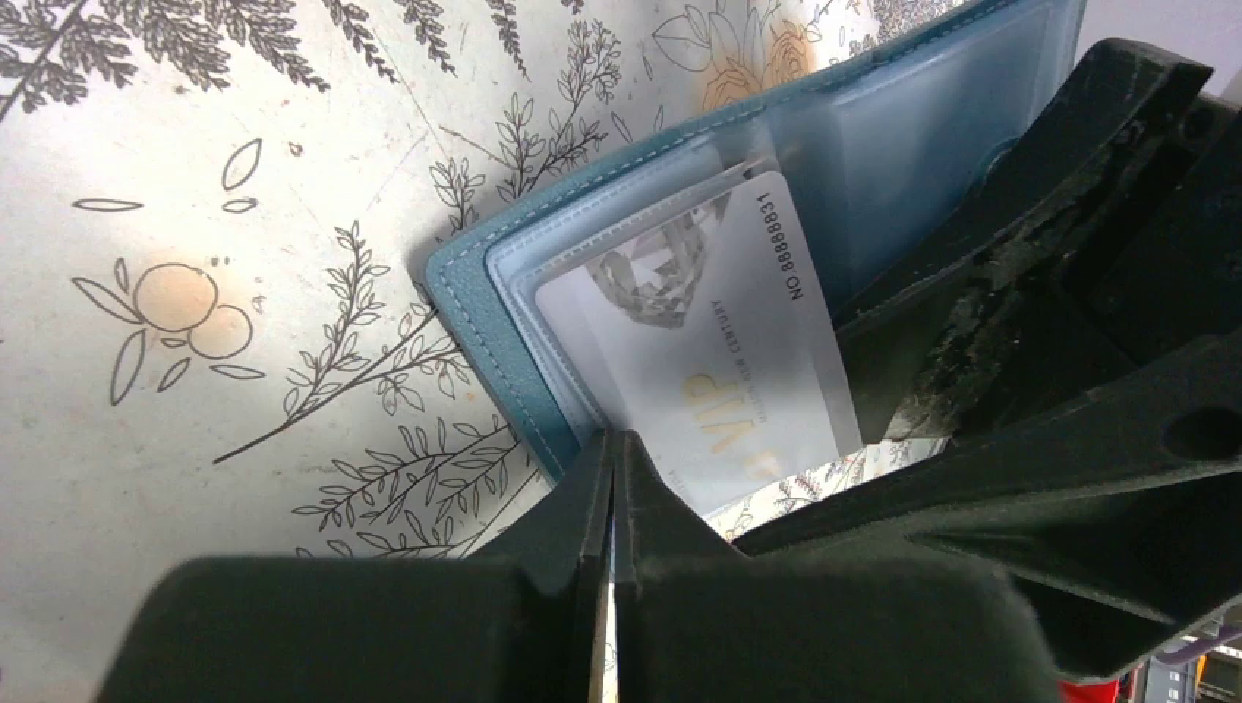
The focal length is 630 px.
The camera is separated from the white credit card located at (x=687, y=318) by 13.2 centimeters.
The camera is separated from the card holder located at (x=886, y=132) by 13.0 centimeters.
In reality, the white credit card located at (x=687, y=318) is 5.3 centimeters wide.
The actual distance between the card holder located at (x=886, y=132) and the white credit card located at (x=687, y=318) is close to 5.7 centimeters.
